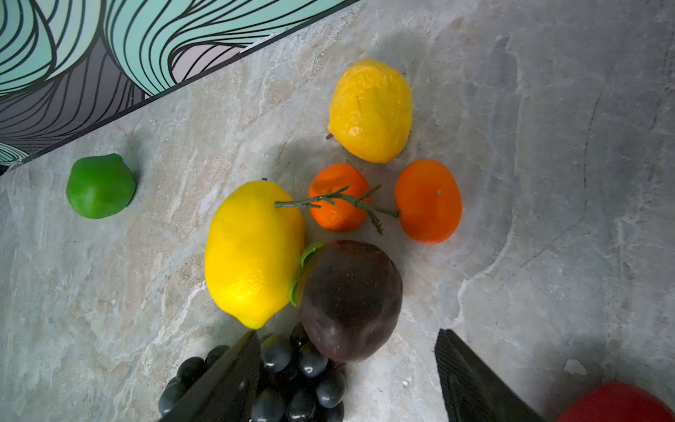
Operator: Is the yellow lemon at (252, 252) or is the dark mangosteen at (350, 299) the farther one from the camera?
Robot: yellow lemon
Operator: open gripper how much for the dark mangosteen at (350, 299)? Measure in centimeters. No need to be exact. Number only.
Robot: 5
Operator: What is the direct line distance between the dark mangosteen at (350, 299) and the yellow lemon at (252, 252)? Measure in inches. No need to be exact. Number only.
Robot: 3
